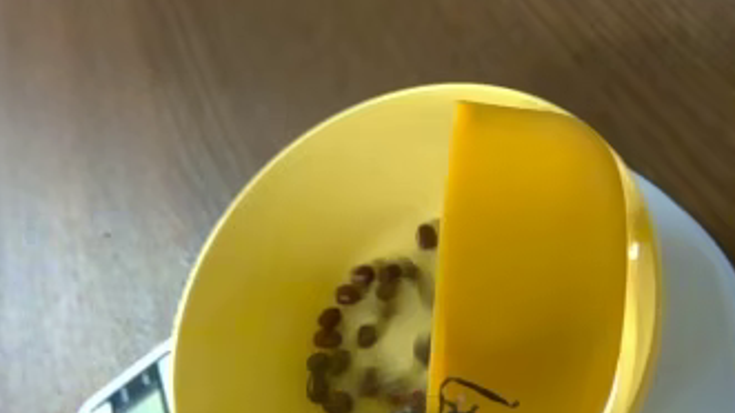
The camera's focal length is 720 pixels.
the spot at <576, 147> camera distance: 12.7 cm.
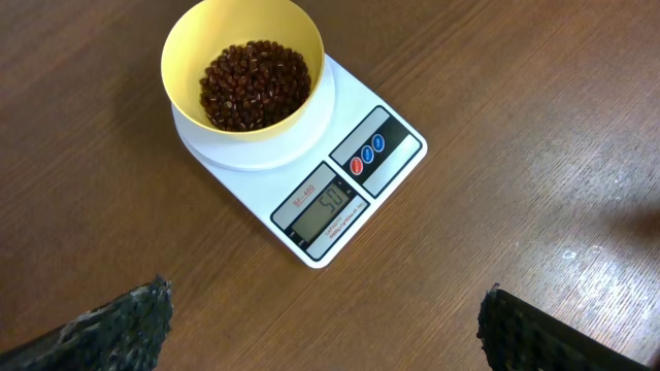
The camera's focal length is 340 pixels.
the spot at <547, 23> camera distance: 35.1 cm.
